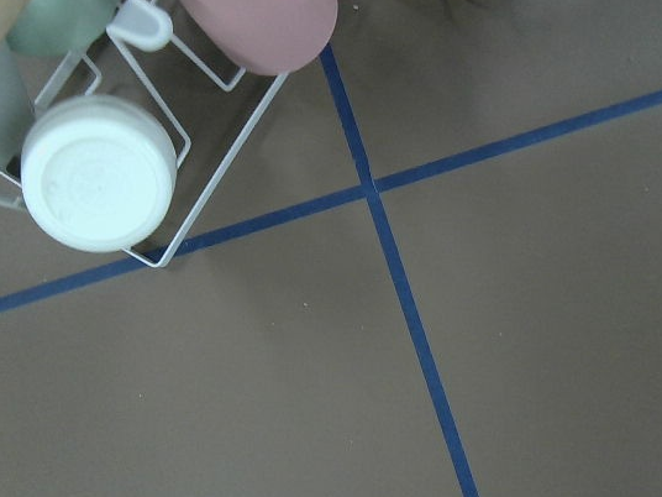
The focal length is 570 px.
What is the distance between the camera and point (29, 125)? Around 32.5 centimeters.
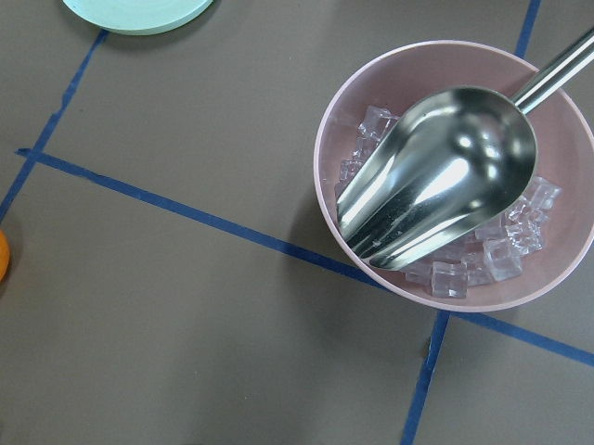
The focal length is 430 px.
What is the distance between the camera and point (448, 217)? Around 31.0 centimeters.
